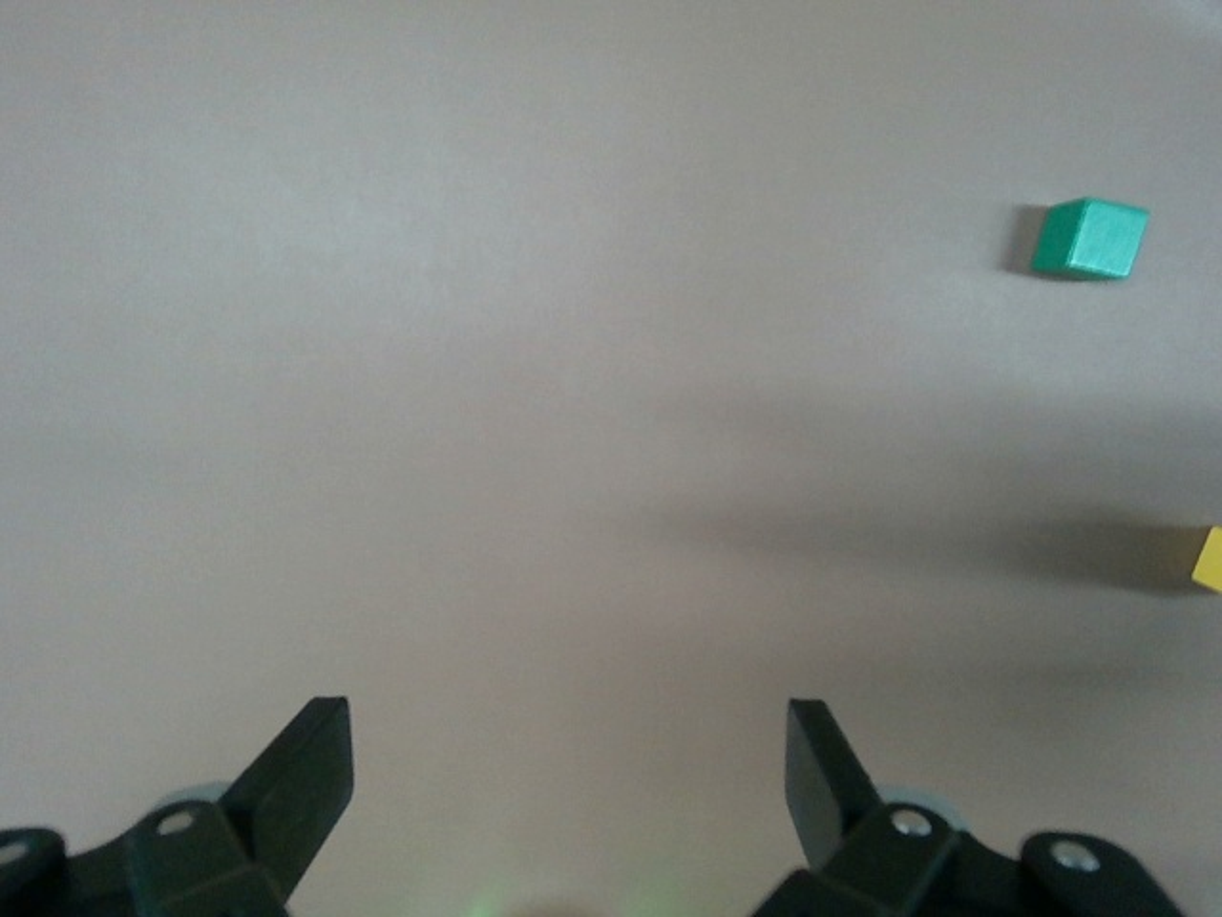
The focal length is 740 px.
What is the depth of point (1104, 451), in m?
0.615
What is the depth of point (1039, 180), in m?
0.570
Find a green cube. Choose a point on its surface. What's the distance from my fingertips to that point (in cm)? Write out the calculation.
Where the fingertips would meet: pixel (570, 746), depth ≈ 16.4 cm
Green cube: pixel (1093, 237), depth ≈ 53.2 cm
Ahead = object depth − fingertip depth = 53.2 − 16.4 = 36.8 cm
Right of the fingertips ≈ 35.6 cm
Down from the fingertips ≈ -22.8 cm
Distance = √(ahead² + right² + down²) = √(36.8² + 35.6² + (-22.8)²) = 56.0 cm
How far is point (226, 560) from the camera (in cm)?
63.8
